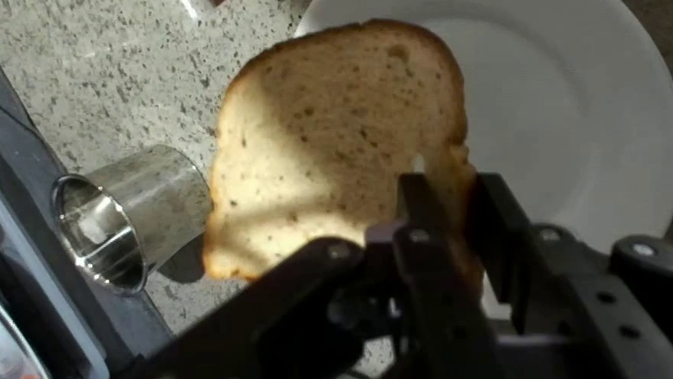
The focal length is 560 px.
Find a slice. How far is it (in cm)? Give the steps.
Pixel: (327, 141)
Edges: (216, 145), (468, 157)
Size in pixels = √((468 - 216)² + (157 - 145)²) = 252 px
Actual size ≈ 8.1 cm
Distance from the camera = focal length × actual size / size in pixels = 560 × 8.1 / 252 = 18.0 cm
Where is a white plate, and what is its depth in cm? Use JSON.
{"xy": [572, 96], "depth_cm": 27.4}
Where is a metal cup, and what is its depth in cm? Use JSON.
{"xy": [136, 210], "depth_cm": 39.5}
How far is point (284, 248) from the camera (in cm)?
17.4
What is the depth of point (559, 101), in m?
0.28
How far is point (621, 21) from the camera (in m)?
0.25
